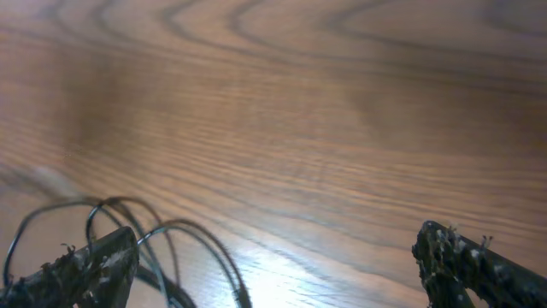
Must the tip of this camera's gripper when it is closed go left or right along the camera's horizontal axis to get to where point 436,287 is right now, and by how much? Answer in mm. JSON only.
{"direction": "right", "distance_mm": 51}

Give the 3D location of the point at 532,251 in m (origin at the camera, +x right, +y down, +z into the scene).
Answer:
(0.198, 0.075, 0.209)

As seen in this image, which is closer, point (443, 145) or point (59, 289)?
point (59, 289)

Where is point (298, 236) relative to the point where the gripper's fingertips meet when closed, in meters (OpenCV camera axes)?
(0.026, 0.044, 0.166)

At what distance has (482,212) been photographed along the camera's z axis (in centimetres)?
22.0

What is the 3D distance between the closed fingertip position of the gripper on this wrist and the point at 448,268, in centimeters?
5.3

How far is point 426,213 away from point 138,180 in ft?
0.977

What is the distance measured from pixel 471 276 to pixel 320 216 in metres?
0.189

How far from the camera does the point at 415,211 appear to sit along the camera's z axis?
0.234m

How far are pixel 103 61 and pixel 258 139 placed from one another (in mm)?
239

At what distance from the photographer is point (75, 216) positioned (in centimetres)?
34.1

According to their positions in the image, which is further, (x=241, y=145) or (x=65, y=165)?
(x=65, y=165)

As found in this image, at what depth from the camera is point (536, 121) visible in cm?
21.6

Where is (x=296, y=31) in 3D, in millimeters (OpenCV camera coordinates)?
(26, -124, 282)

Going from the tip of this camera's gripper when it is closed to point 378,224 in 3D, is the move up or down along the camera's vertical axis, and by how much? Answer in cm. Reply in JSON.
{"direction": "down", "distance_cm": 2.8}

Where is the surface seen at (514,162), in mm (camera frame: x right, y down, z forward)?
(193, 8, 217)

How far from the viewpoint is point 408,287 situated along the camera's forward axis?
0.230 meters

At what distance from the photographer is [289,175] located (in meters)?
0.269

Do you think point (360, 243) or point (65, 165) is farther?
point (65, 165)

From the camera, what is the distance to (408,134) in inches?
9.53

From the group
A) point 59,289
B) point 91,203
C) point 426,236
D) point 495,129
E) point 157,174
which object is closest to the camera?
point 59,289

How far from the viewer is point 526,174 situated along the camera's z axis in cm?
21.4

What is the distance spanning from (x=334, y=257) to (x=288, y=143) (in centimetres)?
11.3

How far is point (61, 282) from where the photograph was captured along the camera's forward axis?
0.203 feet

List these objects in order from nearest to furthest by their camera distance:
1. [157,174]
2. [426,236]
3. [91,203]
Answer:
1. [426,236]
2. [157,174]
3. [91,203]

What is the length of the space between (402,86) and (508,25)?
9.3cm

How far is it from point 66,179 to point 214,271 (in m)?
0.233
